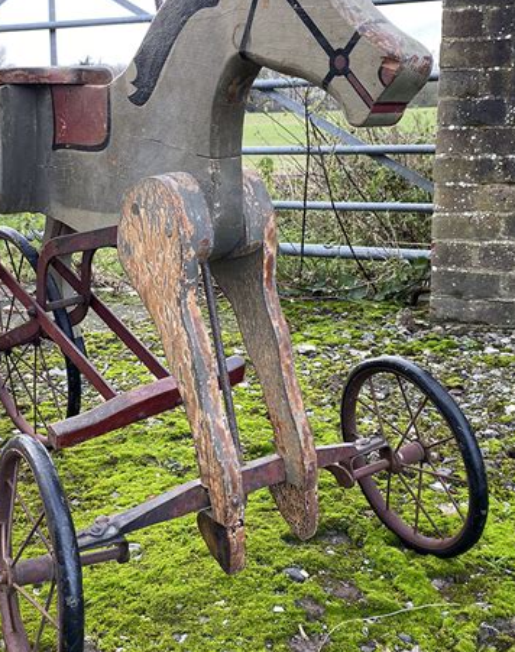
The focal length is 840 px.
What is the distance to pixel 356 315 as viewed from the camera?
4.03 meters

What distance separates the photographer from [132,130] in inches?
70.1

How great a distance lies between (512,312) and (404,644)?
7.16 feet

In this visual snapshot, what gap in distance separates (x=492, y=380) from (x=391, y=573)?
1328 millimetres

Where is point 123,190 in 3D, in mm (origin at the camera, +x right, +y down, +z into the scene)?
(-295, -300, 1836)

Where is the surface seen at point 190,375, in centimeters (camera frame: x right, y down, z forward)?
(-13, 9, 162)

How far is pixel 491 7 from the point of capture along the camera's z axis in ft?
11.1

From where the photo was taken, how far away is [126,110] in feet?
5.86

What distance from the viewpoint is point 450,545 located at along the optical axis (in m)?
2.03

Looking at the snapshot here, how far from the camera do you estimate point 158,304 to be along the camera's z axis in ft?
5.48

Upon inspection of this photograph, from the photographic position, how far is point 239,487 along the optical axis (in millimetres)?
1644

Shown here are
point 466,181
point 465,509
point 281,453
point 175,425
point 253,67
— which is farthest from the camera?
point 466,181

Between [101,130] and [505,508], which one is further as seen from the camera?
[505,508]

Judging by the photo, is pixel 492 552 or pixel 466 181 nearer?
pixel 492 552

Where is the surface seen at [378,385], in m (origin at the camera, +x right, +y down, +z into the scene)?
(0.46, 0.22, 3.20)

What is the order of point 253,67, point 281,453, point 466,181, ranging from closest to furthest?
1. point 253,67
2. point 281,453
3. point 466,181

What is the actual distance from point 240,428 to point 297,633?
103 cm

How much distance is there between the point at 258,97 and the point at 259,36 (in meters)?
3.16

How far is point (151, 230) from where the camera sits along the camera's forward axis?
1661 mm

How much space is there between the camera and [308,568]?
2.05 m

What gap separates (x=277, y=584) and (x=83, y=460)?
35.2 inches

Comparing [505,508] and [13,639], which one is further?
[505,508]

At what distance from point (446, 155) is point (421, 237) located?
0.90 metres
